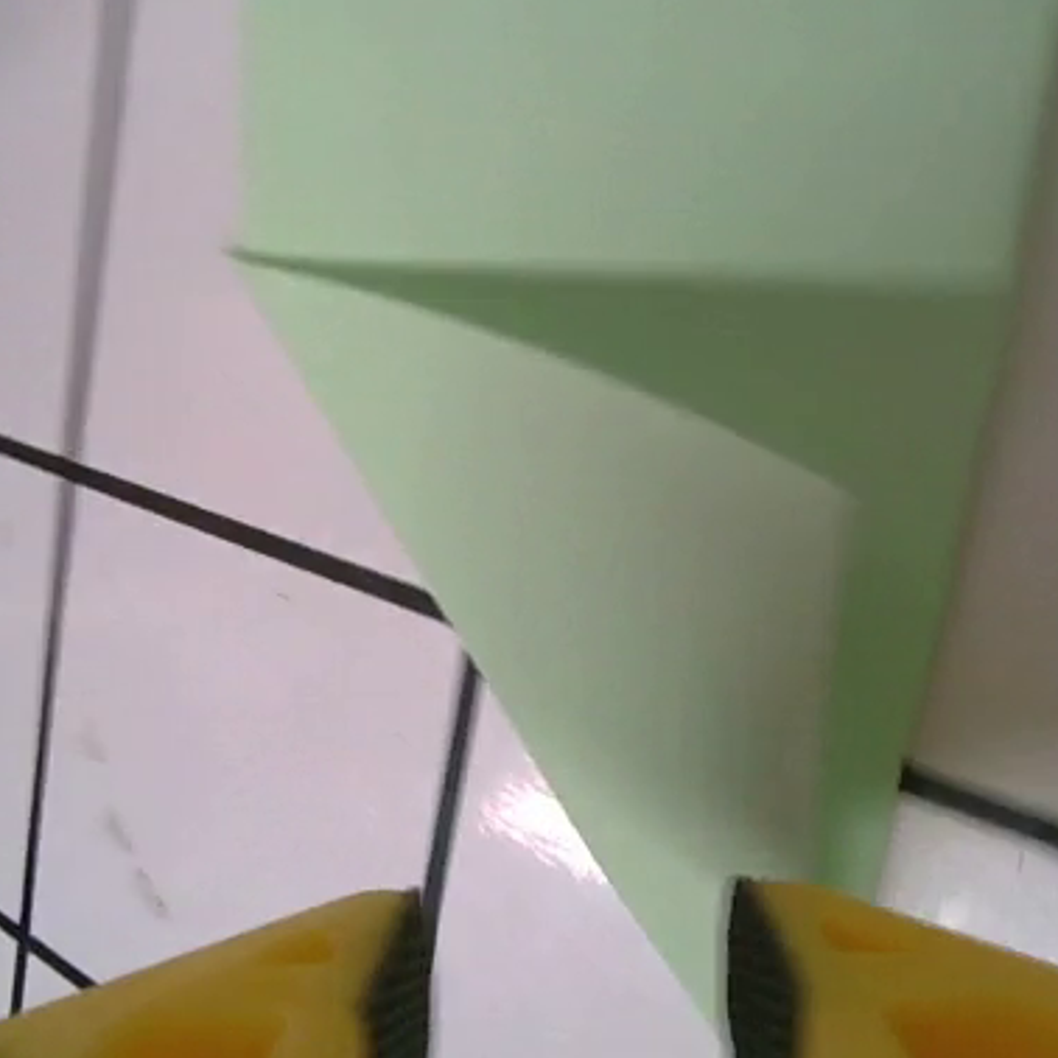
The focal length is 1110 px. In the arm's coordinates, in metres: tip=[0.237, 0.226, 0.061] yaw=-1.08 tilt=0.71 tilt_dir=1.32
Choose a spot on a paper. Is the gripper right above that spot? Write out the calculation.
Paper: at (642, 166)
Going straight down, the gripper lands at: (788, 817)
Gap right in the picture ≈ -0.019 m
Gap up in the picture ≈ 0.081 m
Picture right, in the arm's axes = (cos(yaw), sin(yaw)) = (cos(-1.08), sin(-1.08)) = (0.471, -0.882)
Picture up, in the arm's axes = (-sin(yaw), cos(yaw)) = (0.882, 0.471)
Move = gap right × picture right + gap up × picture up = -0.019 × (0.471, -0.882) + 0.081 × (0.882, 0.471) = (0.062, 0.055) m
Goal = tip + move = (0.237, 0.226) + (0.062, 0.055) = (0.299, 0.281) m
Length of the move = √(0.062² + 0.055²) = 0.083 m
Lined up (within 0.02 m)? 0.083 ≥ 0.02, so no
